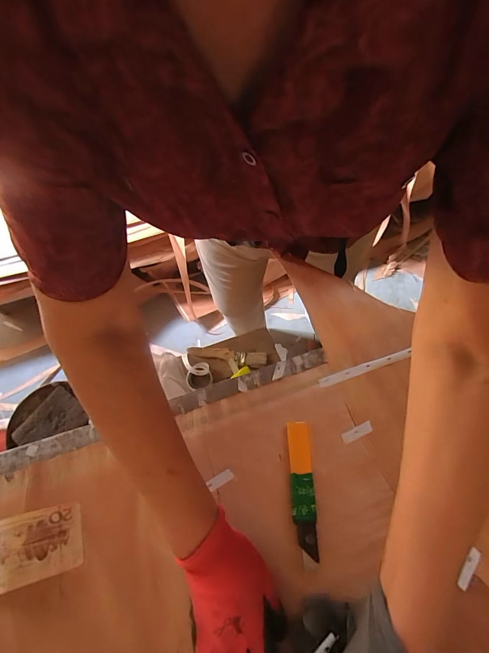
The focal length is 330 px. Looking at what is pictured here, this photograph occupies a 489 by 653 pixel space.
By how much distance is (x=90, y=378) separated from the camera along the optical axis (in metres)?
0.313

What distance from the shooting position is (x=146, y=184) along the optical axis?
0.260 meters

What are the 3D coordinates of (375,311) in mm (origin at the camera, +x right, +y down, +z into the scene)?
(205, -24, 508)

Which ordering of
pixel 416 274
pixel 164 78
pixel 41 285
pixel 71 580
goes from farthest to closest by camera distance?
pixel 416 274 > pixel 71 580 > pixel 41 285 > pixel 164 78

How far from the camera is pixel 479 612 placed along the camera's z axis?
1.147 ft

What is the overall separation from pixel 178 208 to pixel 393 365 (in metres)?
0.358

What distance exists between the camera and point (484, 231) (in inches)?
7.94

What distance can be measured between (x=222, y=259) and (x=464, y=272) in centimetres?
51.6

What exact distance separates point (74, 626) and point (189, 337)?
1.042 m

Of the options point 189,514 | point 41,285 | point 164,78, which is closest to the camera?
point 164,78

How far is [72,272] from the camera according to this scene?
0.853 feet

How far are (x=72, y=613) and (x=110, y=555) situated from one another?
0.064 metres

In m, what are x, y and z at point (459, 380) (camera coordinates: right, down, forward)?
(0.173, 0.043, 0.261)

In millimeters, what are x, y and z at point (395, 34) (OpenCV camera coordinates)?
(67, -130, 145)

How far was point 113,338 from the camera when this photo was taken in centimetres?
32.2

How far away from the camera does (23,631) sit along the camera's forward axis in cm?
35.1

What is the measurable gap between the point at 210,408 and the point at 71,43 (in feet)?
1.299

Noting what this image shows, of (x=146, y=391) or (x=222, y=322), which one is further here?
(x=222, y=322)

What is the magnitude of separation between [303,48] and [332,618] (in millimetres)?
462

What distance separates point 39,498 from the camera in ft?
1.344

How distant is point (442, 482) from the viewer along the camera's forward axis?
267mm

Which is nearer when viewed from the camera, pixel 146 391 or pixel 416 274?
pixel 146 391
